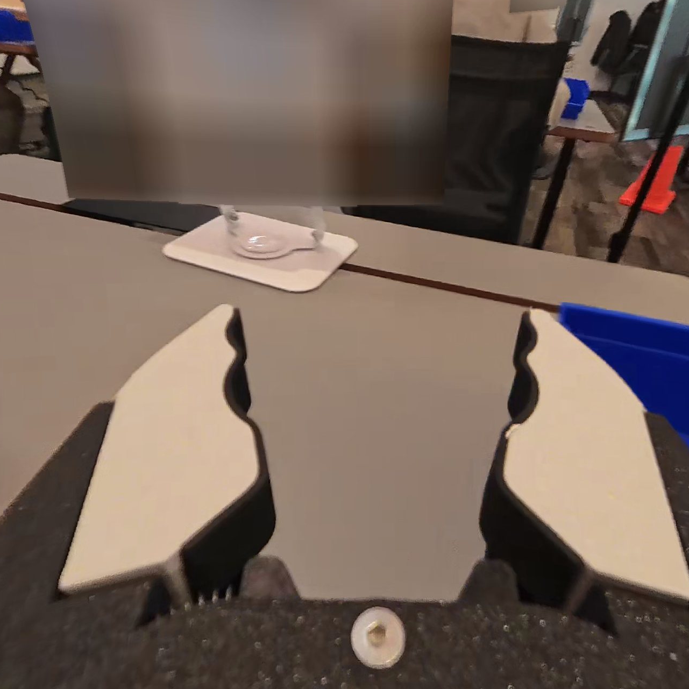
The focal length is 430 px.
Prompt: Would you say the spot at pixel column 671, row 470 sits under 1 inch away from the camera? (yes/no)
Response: no

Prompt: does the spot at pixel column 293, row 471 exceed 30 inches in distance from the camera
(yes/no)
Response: no

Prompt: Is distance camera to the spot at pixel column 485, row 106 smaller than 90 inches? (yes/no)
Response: yes

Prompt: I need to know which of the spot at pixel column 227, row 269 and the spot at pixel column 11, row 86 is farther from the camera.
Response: the spot at pixel column 11, row 86

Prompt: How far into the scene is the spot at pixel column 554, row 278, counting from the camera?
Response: 22.7 inches

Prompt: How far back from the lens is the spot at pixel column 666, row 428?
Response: 3.1 inches

